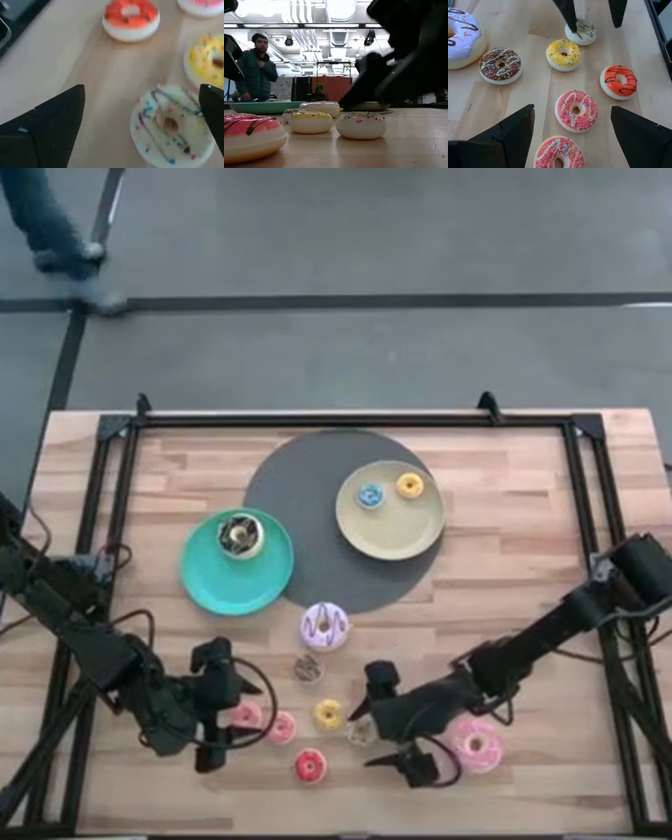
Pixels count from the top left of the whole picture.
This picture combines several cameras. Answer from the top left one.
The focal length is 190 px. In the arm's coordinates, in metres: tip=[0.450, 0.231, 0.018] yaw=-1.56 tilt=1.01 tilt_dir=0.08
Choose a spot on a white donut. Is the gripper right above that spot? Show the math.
White donut: pixel (172, 124)
Spot straight below the gripper: (147, 99)
Error right in the image ≈ 0.013 m
Error up in the image ≈ -0.015 m
Image right, in the arm's axes = (cos(yaw), sin(yaw)) = (cos(-1.56), sin(-1.56)) = (0.011, -1.000)
Image up, in the arm's axes = (-sin(yaw), cos(yaw)) = (1.000, 0.011)
Move = error right × image right + error up × image up = 0.013 × (0.011, -1.000) + (-0.015) × (1.000, 0.011) = (-0.015, -0.013) m
New position = tip + move = (0.450, 0.231) + (-0.015, -0.013) = (0.435, 0.218) m
Length of the move = √((-0.015)² + (-0.013)²) = 0.01985 m
Lined up (within 0.02 m)? 0.01985 < 0.02, so yes
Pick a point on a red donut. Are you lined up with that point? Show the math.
Red donut: pixel (130, 17)
Spot straight below the gripper: (147, 99)
Error right in the image ≈ -0.009 m
Error up in the image ≈ 0.072 m
Image right, in the arm's axes = (cos(yaw), sin(yaw)) = (cos(-1.56), sin(-1.56)) = (0.011, -1.000)
Image up, in the arm's axes = (-sin(yaw), cos(yaw)) = (1.000, 0.011)
Move = error right × image right + error up × image up = -0.009 × (0.011, -1.000) + 0.072 × (1.000, 0.011) = (0.072, 0.010) m
New position = tip + move = (0.450, 0.231) + (0.072, 0.010) = (0.522, 0.241) m
Length of the move = √(0.072² + 0.010²) = 0.073 m
Lined up (within 0.02 m)? 0.073 ≥ 0.02, so no
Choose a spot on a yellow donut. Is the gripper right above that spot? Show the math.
Yellow donut: pixel (220, 62)
Spot straight below the gripper: (147, 99)
Error right in the image ≈ 0.052 m
Error up in the image ≈ 0.029 m
Image right, in the arm's axes = (cos(yaw), sin(yaw)) = (cos(-1.56), sin(-1.56)) = (0.011, -1.000)
Image up, in the arm's axes = (-sin(yaw), cos(yaw)) = (1.000, 0.011)
Move = error right × image right + error up × image up = 0.052 × (0.011, -1.000) + 0.029 × (1.000, 0.011) = (0.030, -0.052) m
New position = tip + move = (0.450, 0.231) + (0.030, -0.052) = (0.480, 0.179) m
Length of the move = √(0.030² + (-0.052)²) = 0.060 m
Lined up (within 0.02 m)? 0.060 ≥ 0.02, so no
